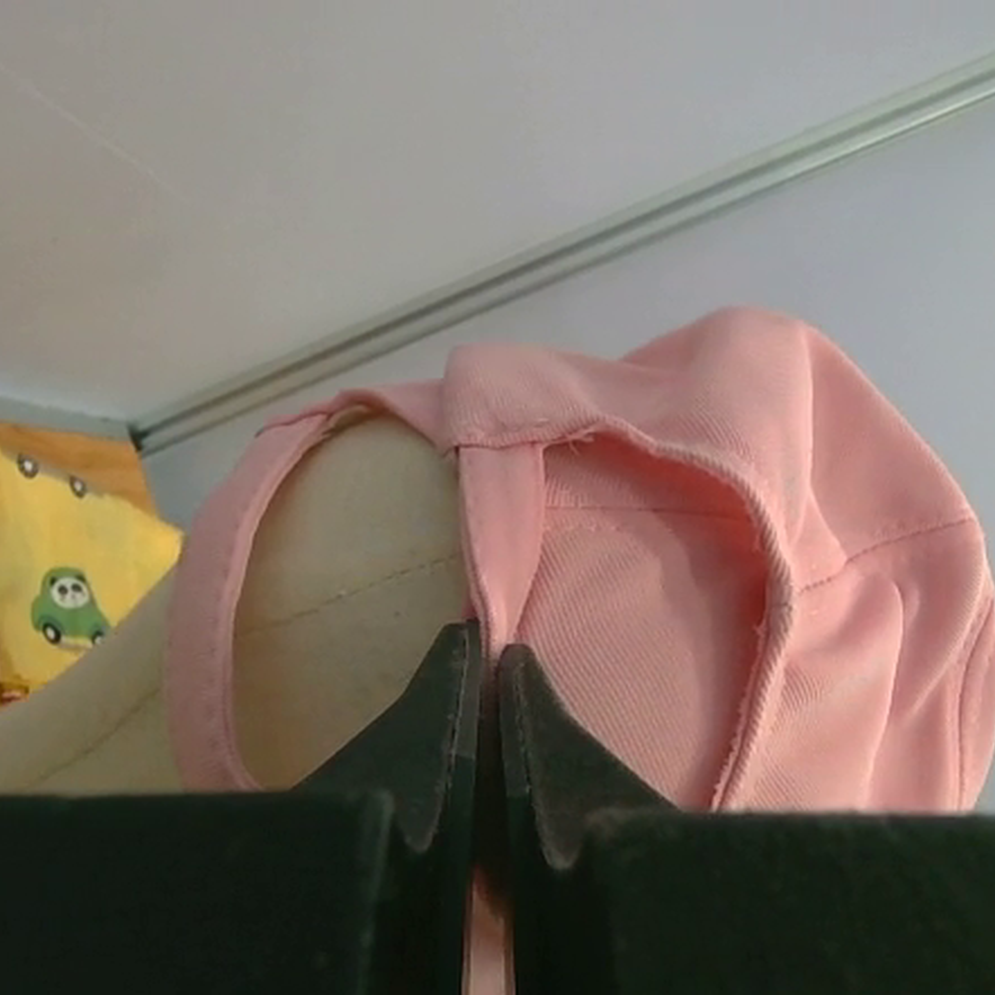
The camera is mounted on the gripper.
Prompt: How far does the arm still need to advance before the fingertips are even with the fabric at (x=737, y=563)? Use millimetres. Leave out the unit.
Response: 32

Prompt: Where's the fabric at (x=737, y=563) relative to the claw, left or right?
Response: right

